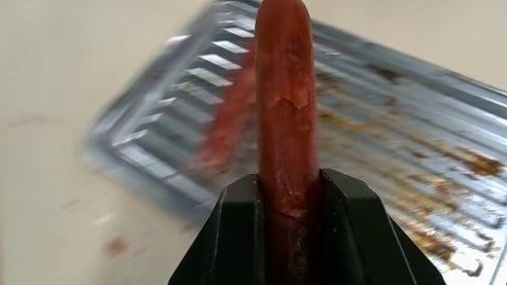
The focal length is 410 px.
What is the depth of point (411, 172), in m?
0.20
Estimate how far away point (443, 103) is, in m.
0.21
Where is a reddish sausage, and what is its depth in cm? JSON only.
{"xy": [296, 279], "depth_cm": 8.0}
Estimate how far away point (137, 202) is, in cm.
20.4
